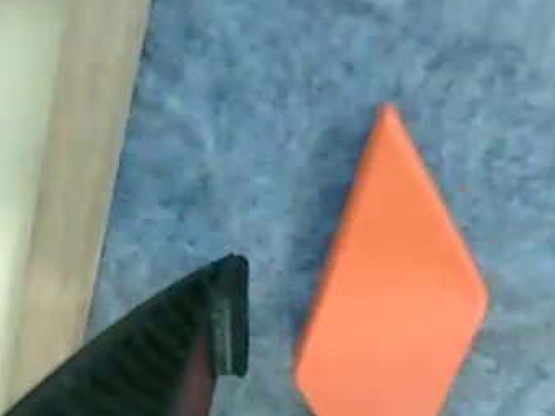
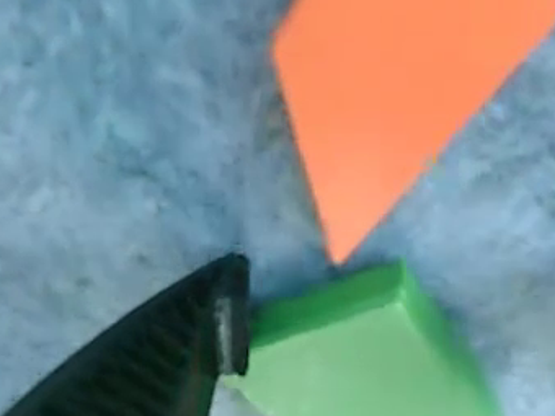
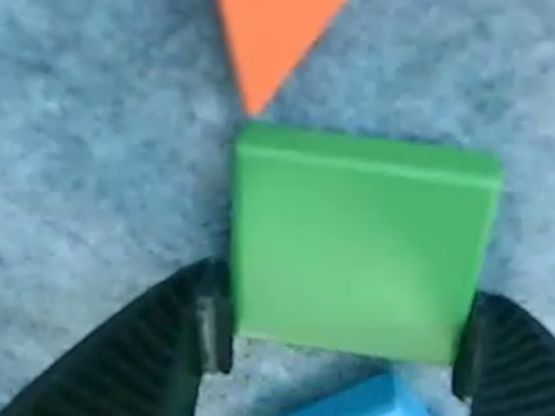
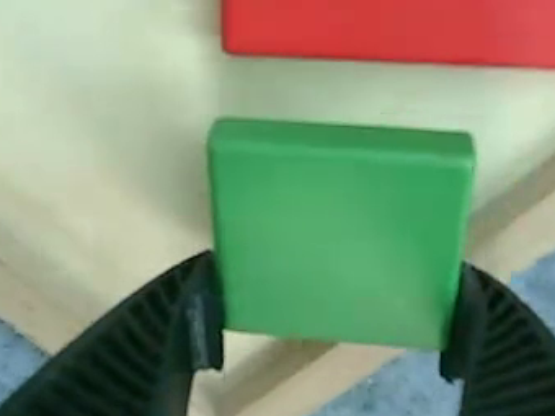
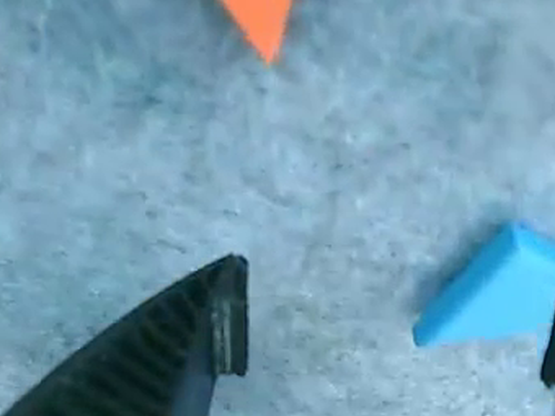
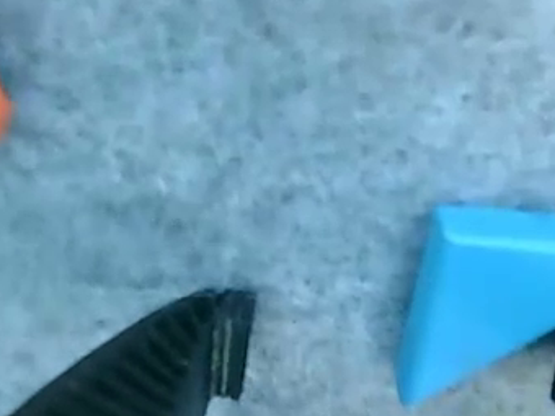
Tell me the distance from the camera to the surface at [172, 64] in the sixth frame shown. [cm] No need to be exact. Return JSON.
{"answer_cm": 10}

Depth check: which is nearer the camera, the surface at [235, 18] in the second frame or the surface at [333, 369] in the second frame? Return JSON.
{"answer": "surface at [235, 18] in the second frame"}

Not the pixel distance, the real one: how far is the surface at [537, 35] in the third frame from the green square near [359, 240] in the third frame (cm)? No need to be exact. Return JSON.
{"answer_cm": 4}

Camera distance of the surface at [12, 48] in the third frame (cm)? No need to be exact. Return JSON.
{"answer_cm": 11}

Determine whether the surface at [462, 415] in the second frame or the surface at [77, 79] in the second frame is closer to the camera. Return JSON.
{"answer": "surface at [77, 79] in the second frame"}

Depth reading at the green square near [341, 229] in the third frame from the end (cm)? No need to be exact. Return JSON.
{"answer_cm": 10}

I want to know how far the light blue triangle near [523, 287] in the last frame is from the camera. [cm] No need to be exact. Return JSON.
{"answer_cm": 11}

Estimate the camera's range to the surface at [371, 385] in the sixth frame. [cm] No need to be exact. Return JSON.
{"answer_cm": 13}

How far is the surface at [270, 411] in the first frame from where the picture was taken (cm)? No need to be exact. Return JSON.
{"answer_cm": 14}

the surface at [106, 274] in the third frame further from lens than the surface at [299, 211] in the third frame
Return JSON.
{"answer": true}

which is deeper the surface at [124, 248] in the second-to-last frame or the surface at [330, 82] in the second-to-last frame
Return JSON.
{"answer": "surface at [124, 248] in the second-to-last frame"}

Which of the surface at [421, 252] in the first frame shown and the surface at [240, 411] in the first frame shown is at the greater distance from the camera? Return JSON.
{"answer": "surface at [240, 411] in the first frame shown"}

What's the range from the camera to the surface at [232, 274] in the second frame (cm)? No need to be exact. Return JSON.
{"answer_cm": 11}

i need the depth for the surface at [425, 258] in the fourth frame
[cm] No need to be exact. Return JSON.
{"answer_cm": 11}

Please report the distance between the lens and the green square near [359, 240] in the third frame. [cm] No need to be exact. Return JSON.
{"answer_cm": 12}

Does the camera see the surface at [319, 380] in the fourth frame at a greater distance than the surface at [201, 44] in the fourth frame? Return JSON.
{"answer": true}

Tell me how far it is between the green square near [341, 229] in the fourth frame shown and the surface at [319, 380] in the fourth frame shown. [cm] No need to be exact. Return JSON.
{"answer_cm": 4}

